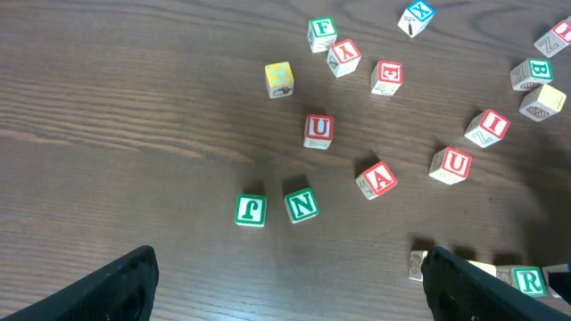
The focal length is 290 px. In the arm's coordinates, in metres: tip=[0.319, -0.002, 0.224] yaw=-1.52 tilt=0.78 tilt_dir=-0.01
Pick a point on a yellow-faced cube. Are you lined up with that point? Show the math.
Yellow-faced cube: pixel (278, 70)
Spot straight below the gripper: (272, 259)
Error right in the picture: about 0.001 m
Error up in the picture: about 0.215 m
Picture right, in the arm's axes = (cos(yaw), sin(yaw)) = (cos(-1.52), sin(-1.52)) = (0.051, -0.999)
Picture up, in the arm's axes = (-sin(yaw), cos(yaw)) = (0.999, 0.051)
Move = error right * picture right + error up * picture up = 0.001 * (0.051, -0.999) + 0.215 * (0.999, 0.051) = (0.215, 0.010) m
Goal = tip + move = (0.319, -0.002) + (0.215, 0.010) = (0.534, 0.008) m
Length of the move = sqrt(0.215^2 + 0.010^2) = 0.215 m
Lined up (within 0.02 m)? 0.215 >= 0.02, so no
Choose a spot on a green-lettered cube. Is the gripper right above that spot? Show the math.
Green-lettered cube: pixel (251, 205)
Spot straight below the gripper: (272, 259)
Error right in the picture: about -0.024 m
Error up in the picture: about 0.052 m
Picture right, in the arm's axes = (cos(yaw), sin(yaw)) = (cos(-1.52), sin(-1.52)) = (0.051, -0.999)
Picture up, in the arm's axes = (-sin(yaw), cos(yaw)) = (0.999, 0.051)
Move = error right * picture right + error up * picture up = -0.024 * (0.051, -0.999) + 0.052 * (0.999, 0.051) = (0.051, 0.027) m
Goal = tip + move = (0.319, -0.002) + (0.051, 0.027) = (0.370, 0.025) m
Length of the move = sqrt(0.051^2 + 0.027^2) = 0.058 m
Lined up (within 0.02 m)? 0.058 >= 0.02, so no
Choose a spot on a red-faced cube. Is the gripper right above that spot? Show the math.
Red-faced cube: pixel (376, 181)
Spot straight below the gripper: (272, 259)
Error right in the picture: about 0.109 m
Error up in the picture: about 0.082 m
Picture right, in the arm's axes = (cos(yaw), sin(yaw)) = (cos(-1.52), sin(-1.52)) = (0.051, -0.999)
Picture up, in the arm's axes = (-sin(yaw), cos(yaw)) = (0.999, 0.051)
Move = error right * picture right + error up * picture up = 0.109 * (0.051, -0.999) + 0.082 * (0.999, 0.051) = (0.087, -0.105) m
Goal = tip + move = (0.319, -0.002) + (0.087, -0.105) = (0.406, -0.107) m
Length of the move = sqrt(0.087^2 + (-0.105)^2) = 0.136 m
Lined up (within 0.02 m)? 0.136 >= 0.02, so no
